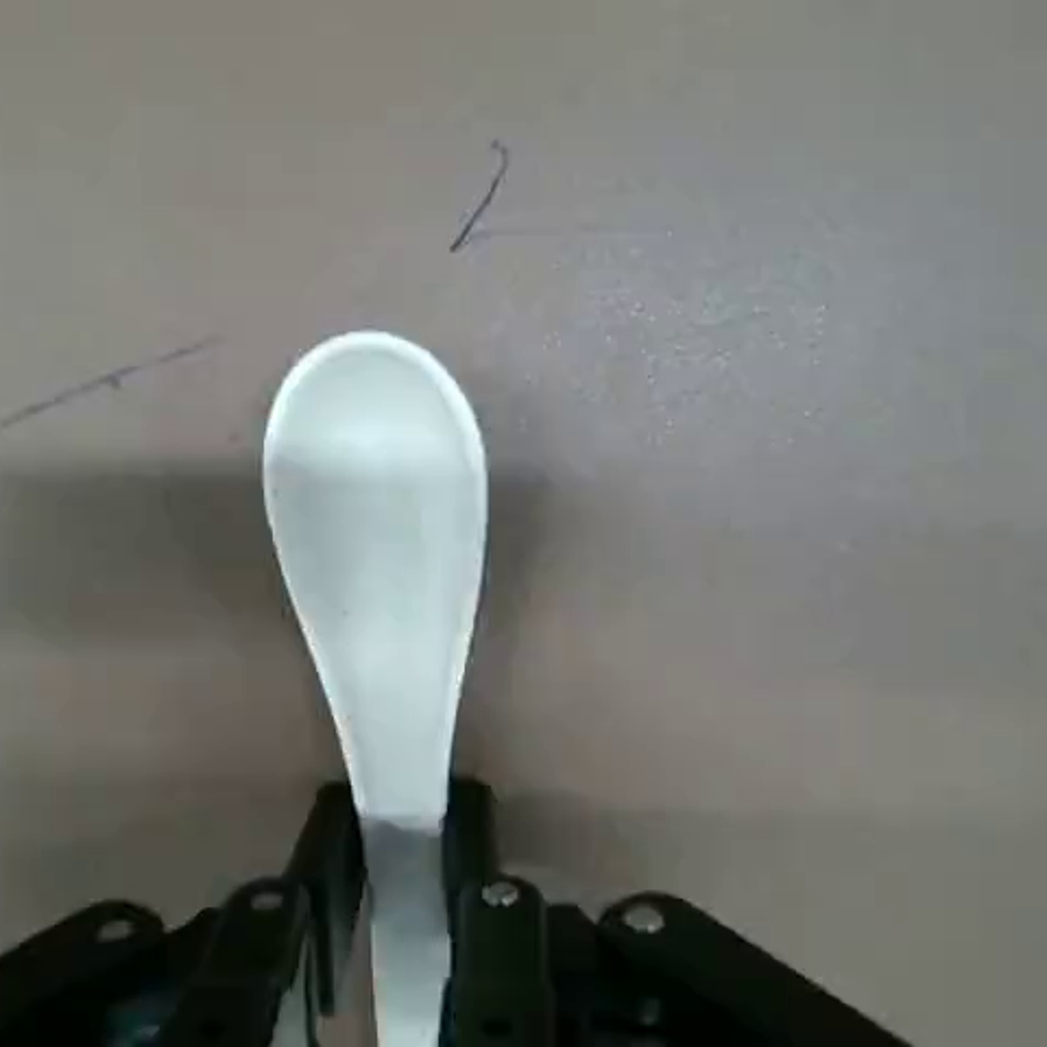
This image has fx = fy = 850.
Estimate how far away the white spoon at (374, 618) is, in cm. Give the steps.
Real span ≈ 11.0 cm
Edge pixels: (374, 332), (374, 973)
Apparent span = 973 - 332 = 641 px
Depth = focal length × real span / apparent span = 850 × 11.0 / 641 = 14.6 cm
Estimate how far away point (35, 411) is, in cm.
15.2
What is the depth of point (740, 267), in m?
0.149
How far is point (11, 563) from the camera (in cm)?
15.5
